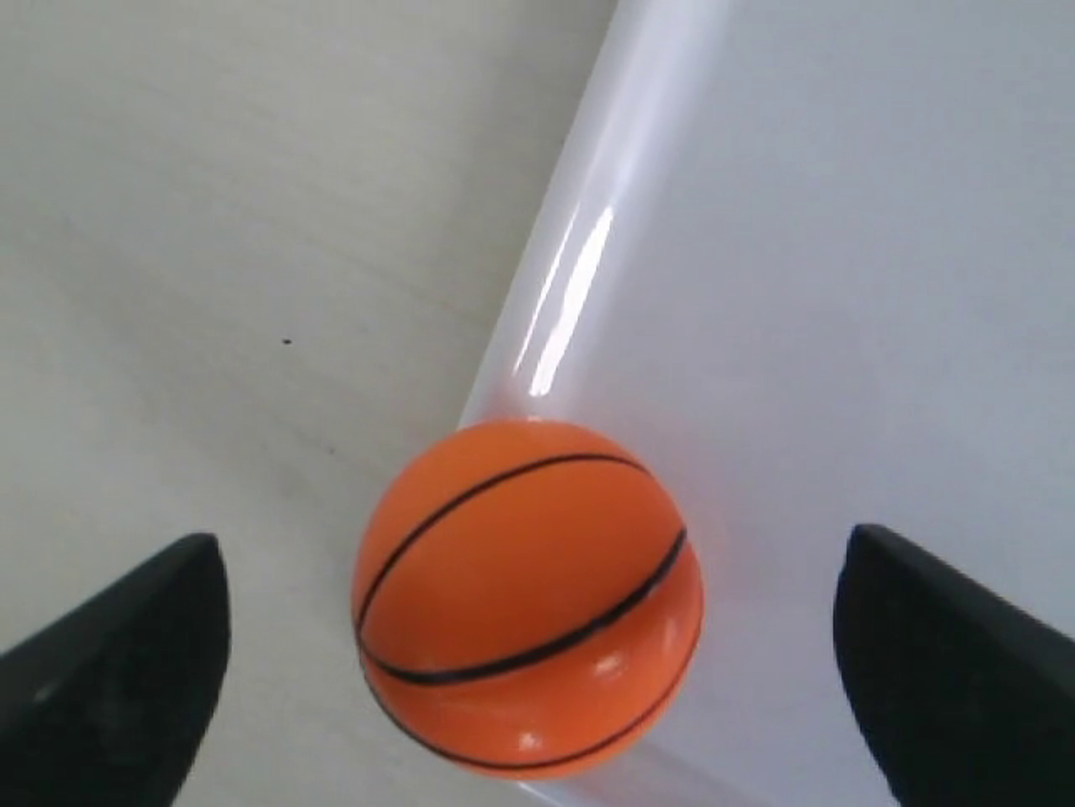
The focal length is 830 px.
| the orange ball - width | 5.4 centimeters |
| depth reading for the tray | 15.4 centimeters |
| distance camera to the orange ball | 11.6 centimeters |
